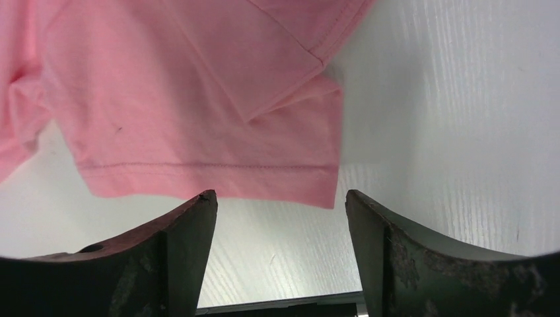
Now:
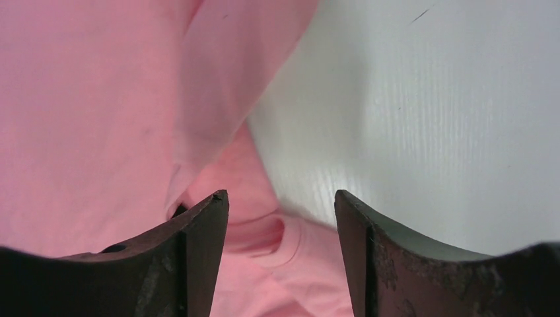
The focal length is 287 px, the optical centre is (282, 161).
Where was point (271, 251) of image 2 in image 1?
out of view
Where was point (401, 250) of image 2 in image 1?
on the gripper
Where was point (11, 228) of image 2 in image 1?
out of view
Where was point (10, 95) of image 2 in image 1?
out of view
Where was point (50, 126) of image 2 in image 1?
out of view
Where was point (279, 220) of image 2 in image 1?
out of view
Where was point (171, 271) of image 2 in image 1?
on the gripper
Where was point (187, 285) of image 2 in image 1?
on the gripper
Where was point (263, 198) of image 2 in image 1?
out of view
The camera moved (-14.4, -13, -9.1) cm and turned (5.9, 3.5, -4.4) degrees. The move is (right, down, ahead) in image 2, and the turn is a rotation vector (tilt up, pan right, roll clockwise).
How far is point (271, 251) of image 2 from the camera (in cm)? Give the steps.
Same point in image 1: out of view, so can't triangulate
Depth ≈ 22.5 cm
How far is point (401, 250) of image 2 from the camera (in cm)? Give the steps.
Same point in image 1: it moves with the camera, so can't triangulate
Depth ≈ 7.2 cm
